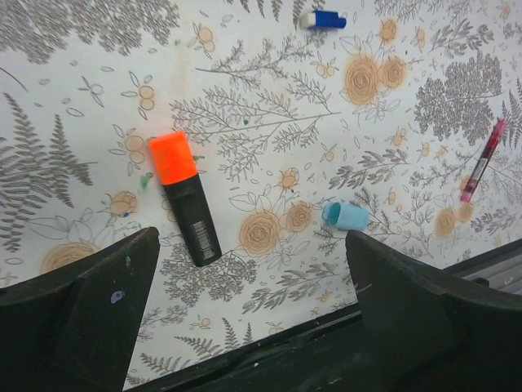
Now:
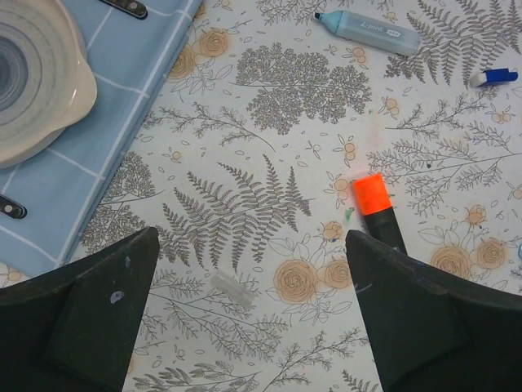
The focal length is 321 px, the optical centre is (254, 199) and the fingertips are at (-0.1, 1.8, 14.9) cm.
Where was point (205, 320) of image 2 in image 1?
out of view
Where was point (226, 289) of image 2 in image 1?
out of view
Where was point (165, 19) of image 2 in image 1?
out of view
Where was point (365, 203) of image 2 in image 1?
[166, 170]
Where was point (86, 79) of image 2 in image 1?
out of view
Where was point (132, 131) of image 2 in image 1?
out of view
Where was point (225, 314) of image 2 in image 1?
out of view
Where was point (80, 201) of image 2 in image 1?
out of view
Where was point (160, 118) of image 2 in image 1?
out of view
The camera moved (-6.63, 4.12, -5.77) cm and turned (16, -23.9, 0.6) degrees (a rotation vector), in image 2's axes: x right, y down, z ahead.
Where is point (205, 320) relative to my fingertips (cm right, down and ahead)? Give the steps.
In image 1: out of view, so can't triangulate
Estimated depth: about 28.7 cm
Right of the camera = (x - centre x) * depth / focal length = (205 - 254) * 28.7 / 321 = -4.4 cm
Down from the camera = (y - centre y) * depth / focal length = (320 - 199) * 28.7 / 321 = 10.8 cm
Offset = (right, down, depth) - fingertips = (-4.4, 10.8, 28.7) - (-0.1, 1.8, 14.9) = (-4.3, 9.0, 13.8) cm
Would closing now pinch that exact spot? no
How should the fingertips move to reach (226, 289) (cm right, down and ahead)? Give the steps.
In image 1: out of view, so can't triangulate
Estimated depth: about 28.3 cm
Right of the camera = (x - centre x) * depth / focal length = (226 - 254) * 28.3 / 321 = -2.5 cm
Down from the camera = (y - centre y) * depth / focal length = (289 - 199) * 28.3 / 321 = 7.9 cm
Offset = (right, down, depth) - fingertips = (-2.5, 7.9, 28.3) - (-0.1, 1.8, 14.9) = (-2.4, 6.1, 13.4) cm
Would closing now pinch that exact spot? no
